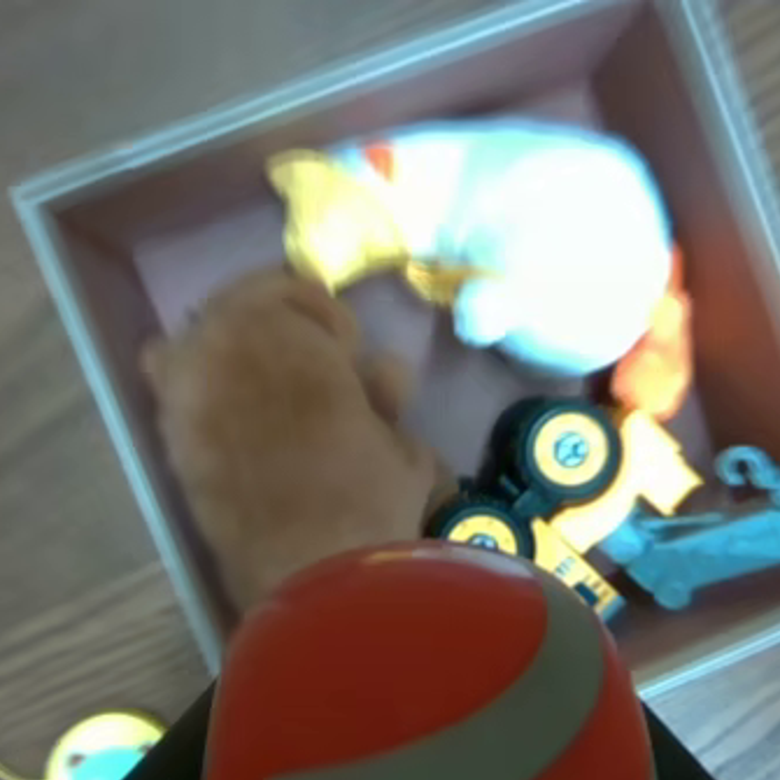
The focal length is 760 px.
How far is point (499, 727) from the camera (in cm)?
6.4
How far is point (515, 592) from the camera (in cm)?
7.4
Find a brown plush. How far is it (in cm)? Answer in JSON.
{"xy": [303, 469], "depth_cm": 21.5}
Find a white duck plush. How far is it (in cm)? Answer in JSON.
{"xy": [506, 208], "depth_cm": 23.3}
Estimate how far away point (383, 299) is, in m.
0.295
